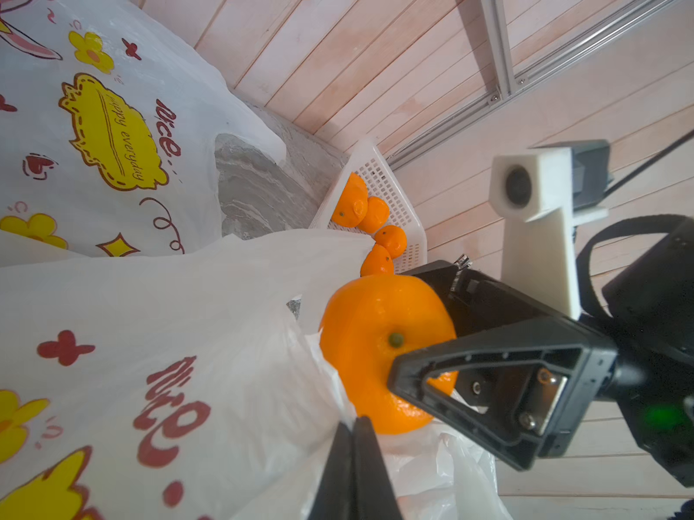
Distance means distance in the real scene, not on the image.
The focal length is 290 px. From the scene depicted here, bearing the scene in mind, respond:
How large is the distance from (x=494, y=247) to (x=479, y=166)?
197 mm

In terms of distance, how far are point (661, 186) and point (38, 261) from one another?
2.982ft

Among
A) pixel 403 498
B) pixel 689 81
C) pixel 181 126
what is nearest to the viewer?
pixel 403 498

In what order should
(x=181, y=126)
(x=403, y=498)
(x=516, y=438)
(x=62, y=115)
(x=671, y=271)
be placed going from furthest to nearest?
1. (x=181, y=126)
2. (x=403, y=498)
3. (x=62, y=115)
4. (x=671, y=271)
5. (x=516, y=438)

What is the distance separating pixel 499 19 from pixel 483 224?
392mm

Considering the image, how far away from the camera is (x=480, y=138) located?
730mm

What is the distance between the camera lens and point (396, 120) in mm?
700

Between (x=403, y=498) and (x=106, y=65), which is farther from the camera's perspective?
(x=403, y=498)

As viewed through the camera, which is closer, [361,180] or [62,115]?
[62,115]

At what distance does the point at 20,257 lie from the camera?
20.0 cm

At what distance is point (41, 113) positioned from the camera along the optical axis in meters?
0.23

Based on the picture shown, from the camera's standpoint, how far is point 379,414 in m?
0.14

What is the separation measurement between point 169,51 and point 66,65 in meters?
0.11

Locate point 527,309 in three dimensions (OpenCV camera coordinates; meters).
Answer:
(0.091, 0.023, 0.143)

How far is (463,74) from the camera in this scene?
0.63m

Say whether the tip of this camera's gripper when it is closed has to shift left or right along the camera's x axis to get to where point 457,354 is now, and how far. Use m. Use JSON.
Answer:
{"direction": "right", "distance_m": 0.043}

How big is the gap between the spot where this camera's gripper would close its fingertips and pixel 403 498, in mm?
306

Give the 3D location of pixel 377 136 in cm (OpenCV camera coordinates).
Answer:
(7.7, -29.0, 73.6)

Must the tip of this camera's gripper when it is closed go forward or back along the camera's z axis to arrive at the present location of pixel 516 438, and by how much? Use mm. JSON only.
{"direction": "forward", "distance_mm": 34}

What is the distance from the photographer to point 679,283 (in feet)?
0.48

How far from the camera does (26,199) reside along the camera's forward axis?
0.21 metres

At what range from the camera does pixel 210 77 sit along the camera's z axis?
1.256ft

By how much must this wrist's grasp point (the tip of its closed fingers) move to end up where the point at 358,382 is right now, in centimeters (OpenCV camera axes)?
(0.2, 0.3, 4.5)

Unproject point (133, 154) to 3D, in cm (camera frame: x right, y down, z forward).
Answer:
(-19.4, -9.0, 27.7)

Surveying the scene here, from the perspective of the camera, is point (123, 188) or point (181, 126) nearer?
point (123, 188)

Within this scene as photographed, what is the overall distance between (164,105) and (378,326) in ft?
1.13

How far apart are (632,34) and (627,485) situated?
86.0cm
